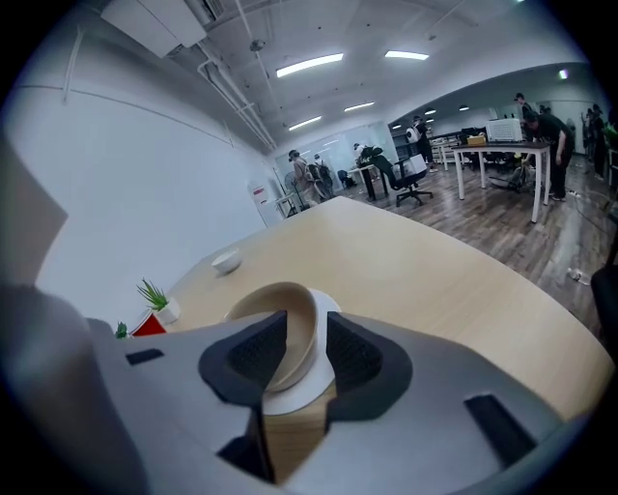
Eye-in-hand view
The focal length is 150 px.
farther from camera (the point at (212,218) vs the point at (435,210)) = The point at (435,210).
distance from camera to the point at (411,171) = 1.77m.
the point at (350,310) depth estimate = 0.15m.
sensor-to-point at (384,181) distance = 2.94m.
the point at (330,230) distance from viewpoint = 0.40m.
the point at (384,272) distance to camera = 0.18m.
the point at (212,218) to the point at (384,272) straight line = 1.50m.
